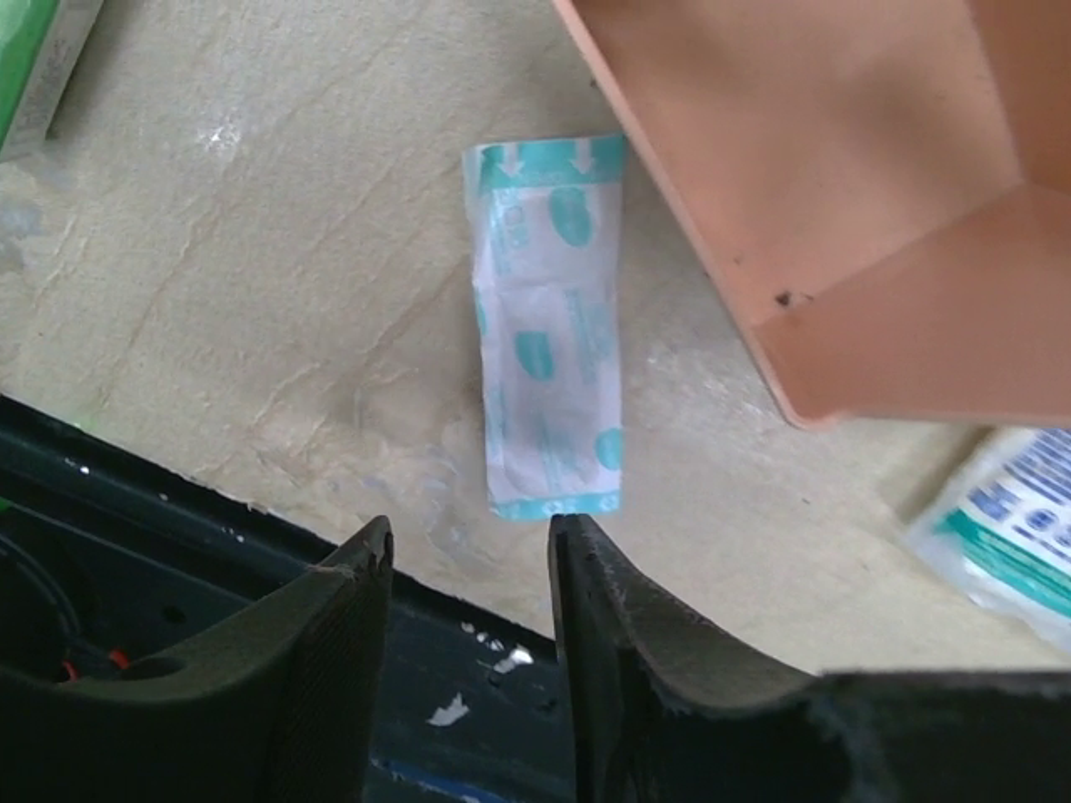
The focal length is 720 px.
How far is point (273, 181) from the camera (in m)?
0.144
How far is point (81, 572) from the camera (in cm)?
18.2
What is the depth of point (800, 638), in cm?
19.7
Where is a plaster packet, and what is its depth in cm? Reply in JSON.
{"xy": [539, 184], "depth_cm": 13.9}
